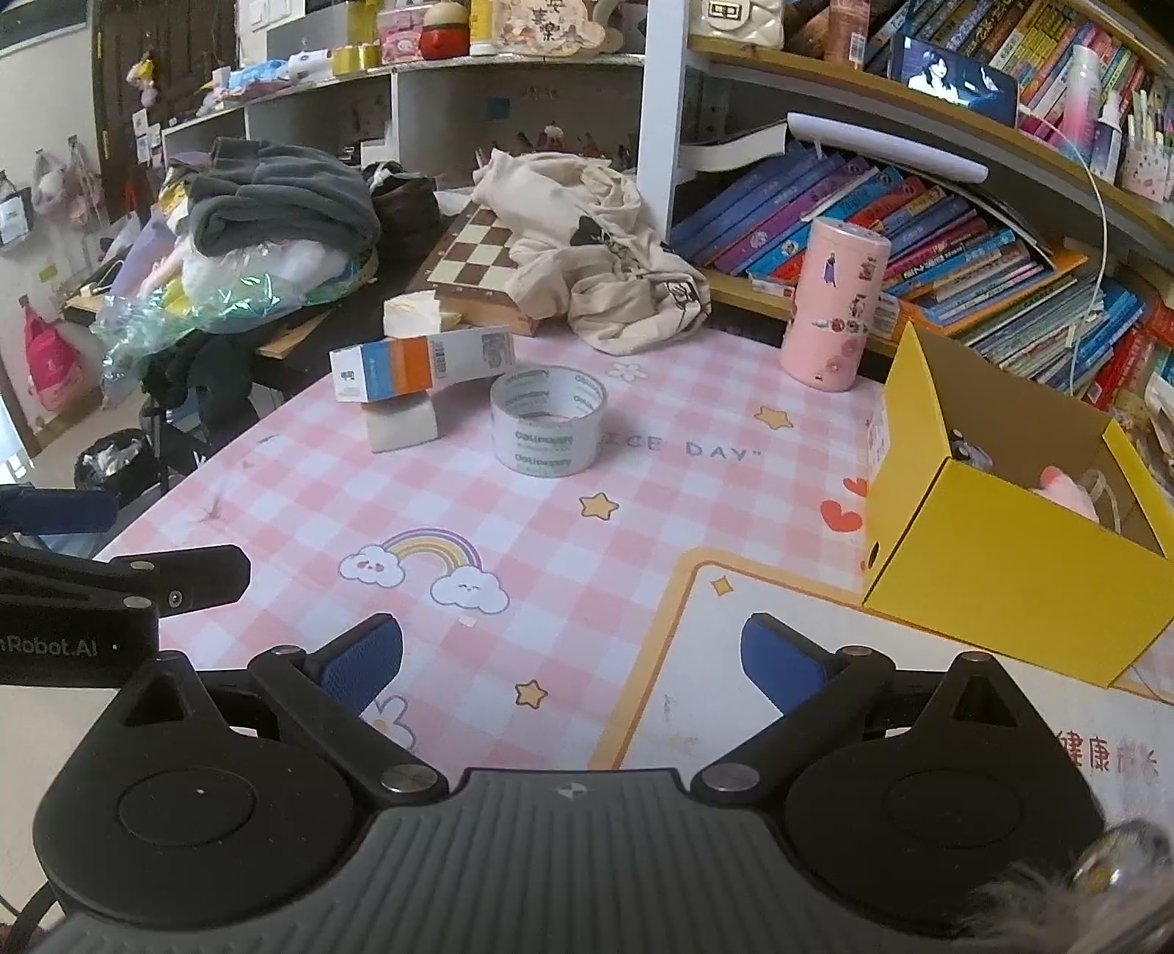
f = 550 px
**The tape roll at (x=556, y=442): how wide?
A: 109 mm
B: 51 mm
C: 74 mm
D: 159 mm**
C

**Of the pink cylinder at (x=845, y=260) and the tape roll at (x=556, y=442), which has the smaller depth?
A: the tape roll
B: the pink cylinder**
A

